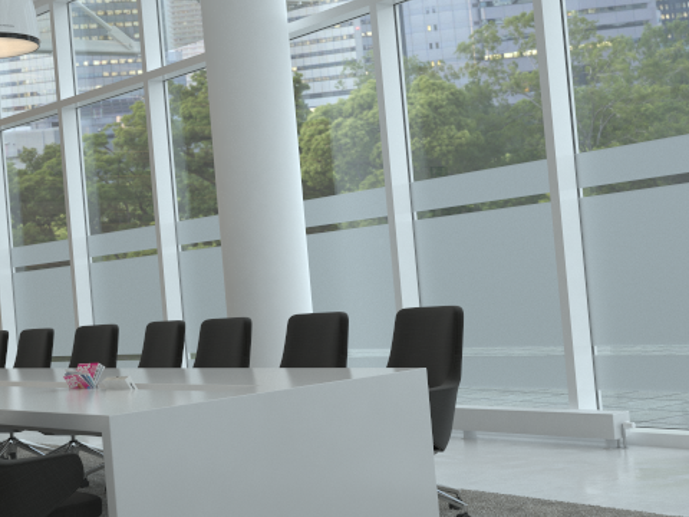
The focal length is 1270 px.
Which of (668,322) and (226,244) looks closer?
(668,322)

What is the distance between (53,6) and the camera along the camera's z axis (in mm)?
12899

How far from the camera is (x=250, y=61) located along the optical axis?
9.51m

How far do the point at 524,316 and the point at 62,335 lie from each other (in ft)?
21.1

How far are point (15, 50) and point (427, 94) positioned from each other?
3174 millimetres

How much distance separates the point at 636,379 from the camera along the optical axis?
7.85 m

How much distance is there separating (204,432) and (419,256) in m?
4.94

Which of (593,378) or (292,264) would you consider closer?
(593,378)

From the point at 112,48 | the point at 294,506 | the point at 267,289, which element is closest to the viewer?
the point at 294,506

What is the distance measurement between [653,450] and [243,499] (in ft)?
11.5

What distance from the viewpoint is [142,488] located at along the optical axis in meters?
4.37

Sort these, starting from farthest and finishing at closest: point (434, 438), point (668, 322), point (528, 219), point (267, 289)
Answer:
point (267, 289) > point (528, 219) > point (668, 322) > point (434, 438)

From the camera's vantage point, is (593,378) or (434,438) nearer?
(434,438)

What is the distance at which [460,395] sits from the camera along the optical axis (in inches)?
358

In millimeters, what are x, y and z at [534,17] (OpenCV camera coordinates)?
(1204, -1526, 8115)

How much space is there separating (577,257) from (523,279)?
548 mm

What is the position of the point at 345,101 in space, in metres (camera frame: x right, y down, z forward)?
(0.00, -1.22, 9.89)

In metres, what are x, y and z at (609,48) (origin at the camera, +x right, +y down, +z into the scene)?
(1.62, -1.29, 7.86)

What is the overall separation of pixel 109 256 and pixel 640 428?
6.48 m

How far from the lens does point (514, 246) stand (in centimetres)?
860

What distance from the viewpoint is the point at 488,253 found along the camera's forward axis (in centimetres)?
879

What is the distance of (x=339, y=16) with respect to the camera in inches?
380

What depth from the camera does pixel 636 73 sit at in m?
7.71
